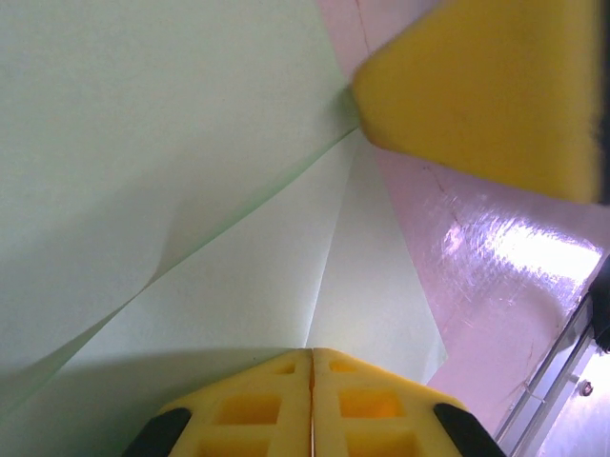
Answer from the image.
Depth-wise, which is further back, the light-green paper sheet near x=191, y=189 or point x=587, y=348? point x=587, y=348
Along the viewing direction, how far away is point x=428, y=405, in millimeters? 64 millimeters
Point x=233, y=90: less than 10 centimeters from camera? yes
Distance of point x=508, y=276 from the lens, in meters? 0.151 meters
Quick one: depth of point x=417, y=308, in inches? 4.7 inches
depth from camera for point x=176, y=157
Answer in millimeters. 65 millimeters
